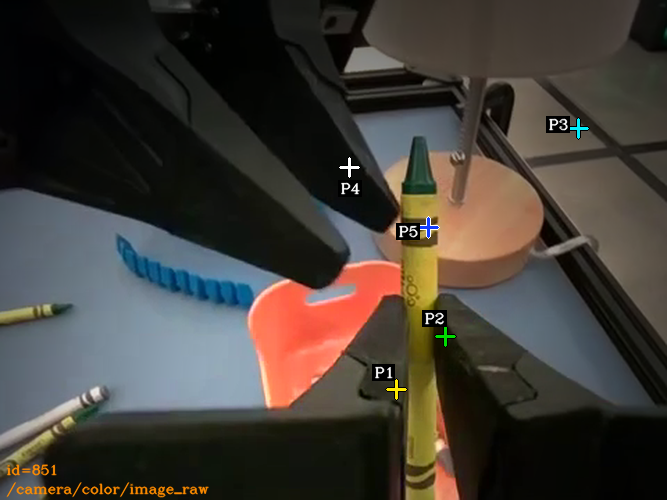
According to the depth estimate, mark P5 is 99 mm from the camera.
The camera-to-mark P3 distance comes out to 2045 mm.
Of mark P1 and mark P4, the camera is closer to mark P1.
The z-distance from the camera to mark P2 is 88 mm.
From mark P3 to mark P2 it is 2343 mm.
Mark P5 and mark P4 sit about 23 mm from each other.
